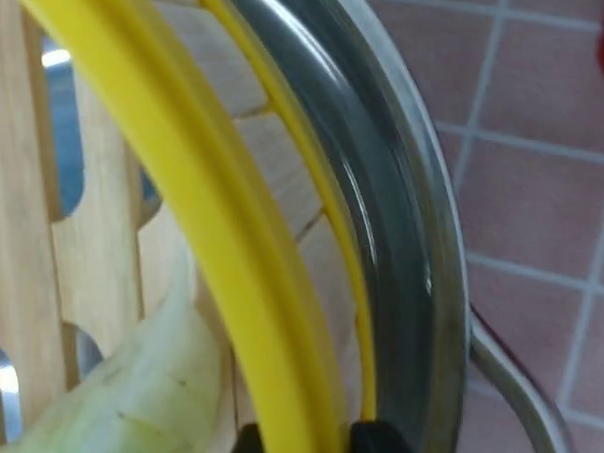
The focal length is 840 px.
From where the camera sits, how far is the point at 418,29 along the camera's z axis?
28.1cm

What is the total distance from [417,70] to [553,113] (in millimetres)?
45

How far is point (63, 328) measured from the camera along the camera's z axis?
5.31 inches

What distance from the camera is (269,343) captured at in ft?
0.260

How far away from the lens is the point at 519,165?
0.878 feet

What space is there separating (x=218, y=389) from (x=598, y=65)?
19.0 cm

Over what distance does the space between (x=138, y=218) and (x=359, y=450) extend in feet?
0.165

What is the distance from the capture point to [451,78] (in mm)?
276

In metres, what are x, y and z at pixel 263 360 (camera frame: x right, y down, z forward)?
(-0.004, 0.013, 0.080)

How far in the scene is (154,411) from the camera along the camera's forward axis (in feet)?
0.399

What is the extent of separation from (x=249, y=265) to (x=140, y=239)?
2.20 inches

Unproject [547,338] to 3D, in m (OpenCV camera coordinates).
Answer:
(0.075, 0.035, 0.261)

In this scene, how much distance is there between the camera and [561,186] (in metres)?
0.264

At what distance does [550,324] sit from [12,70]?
0.612 feet

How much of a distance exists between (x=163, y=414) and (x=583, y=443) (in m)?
0.174

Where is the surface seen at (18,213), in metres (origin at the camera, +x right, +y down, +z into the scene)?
(-0.045, -0.002, 0.133)

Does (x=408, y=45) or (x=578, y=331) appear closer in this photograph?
(x=578, y=331)

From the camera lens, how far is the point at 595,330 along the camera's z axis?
25.7cm

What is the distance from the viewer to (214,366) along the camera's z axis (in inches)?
4.83
